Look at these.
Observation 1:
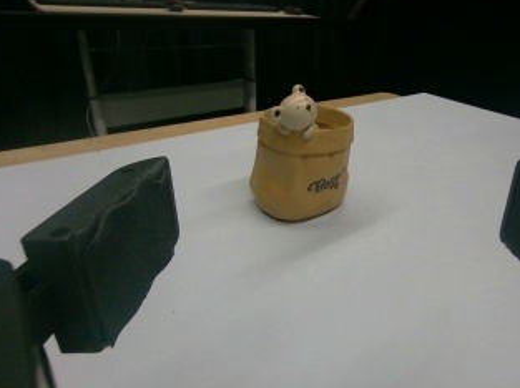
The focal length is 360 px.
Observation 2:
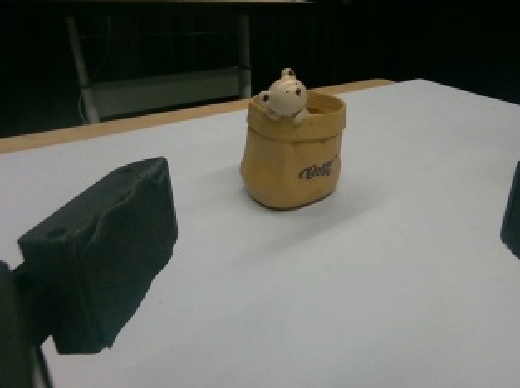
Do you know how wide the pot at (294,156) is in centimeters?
about 7.6 cm
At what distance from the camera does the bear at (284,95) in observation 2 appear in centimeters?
about 23.8 cm
